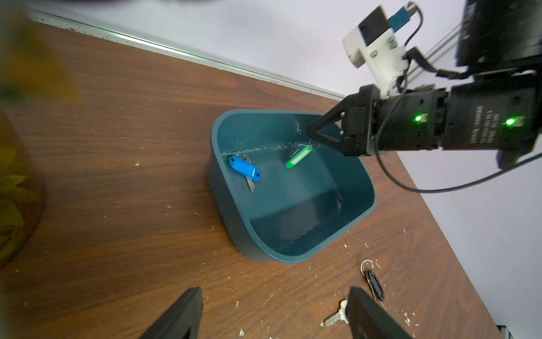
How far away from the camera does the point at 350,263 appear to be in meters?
0.305

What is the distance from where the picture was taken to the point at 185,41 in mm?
322

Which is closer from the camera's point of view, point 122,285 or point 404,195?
point 122,285

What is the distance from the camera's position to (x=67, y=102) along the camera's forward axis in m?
0.192

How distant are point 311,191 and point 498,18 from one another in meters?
0.244

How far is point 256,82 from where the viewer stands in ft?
1.267

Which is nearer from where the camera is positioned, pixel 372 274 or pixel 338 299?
pixel 338 299

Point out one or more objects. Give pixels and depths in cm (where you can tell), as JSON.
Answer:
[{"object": "black-tagged key", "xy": [375, 282], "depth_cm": 30.8}, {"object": "storage box", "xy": [234, 232]}, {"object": "blue-tagged key", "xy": [244, 171], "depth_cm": 26.0}, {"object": "neon green-tagged key", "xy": [298, 157], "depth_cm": 31.6}]

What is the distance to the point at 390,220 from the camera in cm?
43.4

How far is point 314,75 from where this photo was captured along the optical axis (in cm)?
49.7

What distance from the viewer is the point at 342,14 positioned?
378mm

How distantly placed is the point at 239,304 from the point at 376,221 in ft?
1.076

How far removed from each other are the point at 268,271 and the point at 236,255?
4.4 cm

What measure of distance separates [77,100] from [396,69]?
1.105 ft

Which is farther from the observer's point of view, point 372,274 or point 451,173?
point 451,173

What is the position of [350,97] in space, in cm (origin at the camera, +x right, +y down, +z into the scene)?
(8.8, -8.9, 21.3)

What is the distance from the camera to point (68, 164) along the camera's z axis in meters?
0.171

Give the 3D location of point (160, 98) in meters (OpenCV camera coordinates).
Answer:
(-0.147, -0.104, 0.252)
